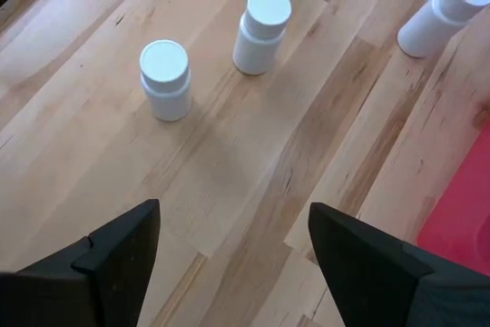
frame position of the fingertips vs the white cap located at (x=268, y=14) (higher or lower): lower
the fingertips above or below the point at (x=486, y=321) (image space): above
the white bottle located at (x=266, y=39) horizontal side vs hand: right
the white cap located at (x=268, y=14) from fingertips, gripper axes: 33 mm right, 89 mm up and 159 mm forward
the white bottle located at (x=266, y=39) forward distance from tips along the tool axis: 168 mm
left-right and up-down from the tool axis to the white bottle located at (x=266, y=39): 34 mm right and 71 mm up
